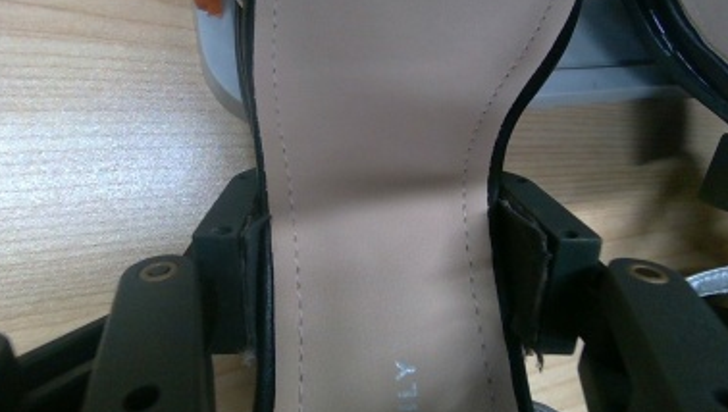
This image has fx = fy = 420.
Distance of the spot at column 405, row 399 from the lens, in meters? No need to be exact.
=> About 0.08 m from the camera.
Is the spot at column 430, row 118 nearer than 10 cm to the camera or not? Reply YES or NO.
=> YES
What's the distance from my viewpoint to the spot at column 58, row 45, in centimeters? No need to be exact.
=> It's roughly 11 cm from the lens.
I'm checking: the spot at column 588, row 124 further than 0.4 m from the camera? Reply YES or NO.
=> NO
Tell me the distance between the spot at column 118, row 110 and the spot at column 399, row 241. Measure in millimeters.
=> About 85 mm.
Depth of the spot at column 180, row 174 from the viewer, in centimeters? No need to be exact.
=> About 11 cm from the camera.
